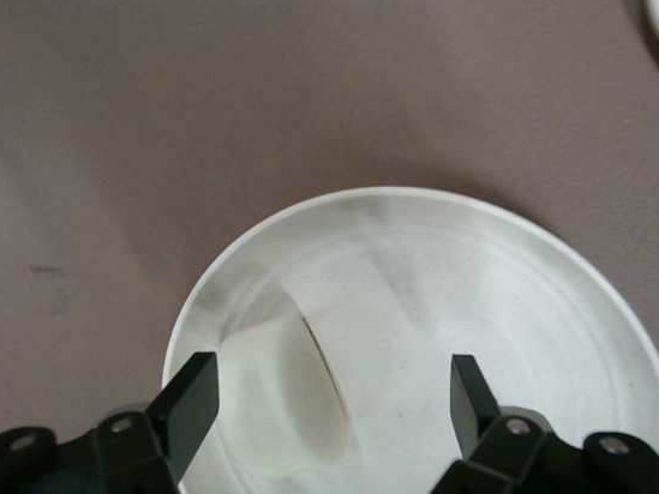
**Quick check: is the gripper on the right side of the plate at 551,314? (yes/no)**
No.

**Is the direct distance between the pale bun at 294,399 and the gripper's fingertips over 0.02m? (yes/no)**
Yes.

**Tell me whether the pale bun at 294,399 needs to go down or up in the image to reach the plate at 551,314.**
Up.

